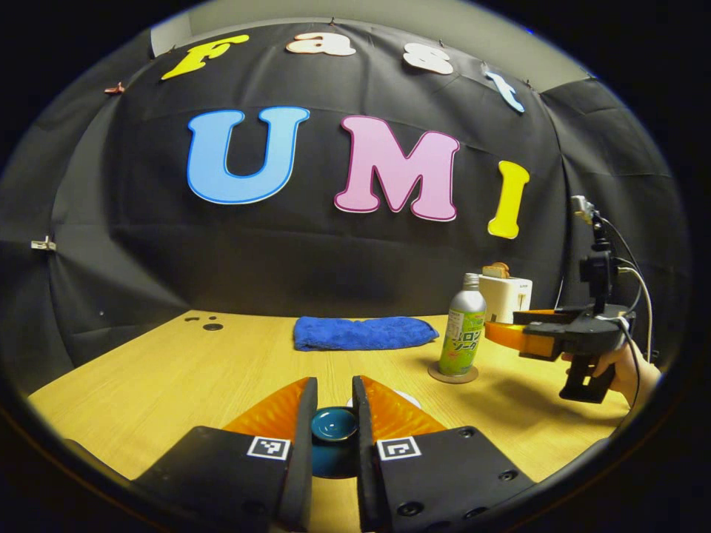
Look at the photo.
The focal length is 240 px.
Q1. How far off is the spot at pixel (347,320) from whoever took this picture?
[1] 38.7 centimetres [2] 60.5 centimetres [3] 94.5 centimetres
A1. 2

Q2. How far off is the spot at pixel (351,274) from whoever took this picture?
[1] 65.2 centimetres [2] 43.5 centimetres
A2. 1

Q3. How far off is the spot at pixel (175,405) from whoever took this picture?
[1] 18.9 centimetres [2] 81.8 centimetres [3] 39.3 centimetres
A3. 1

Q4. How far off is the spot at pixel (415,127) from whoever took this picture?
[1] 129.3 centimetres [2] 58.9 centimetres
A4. 2

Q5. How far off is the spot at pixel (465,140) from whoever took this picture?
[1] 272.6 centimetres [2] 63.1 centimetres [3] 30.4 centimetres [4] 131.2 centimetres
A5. 2

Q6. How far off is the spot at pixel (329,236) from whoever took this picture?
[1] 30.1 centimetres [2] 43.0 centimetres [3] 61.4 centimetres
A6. 3

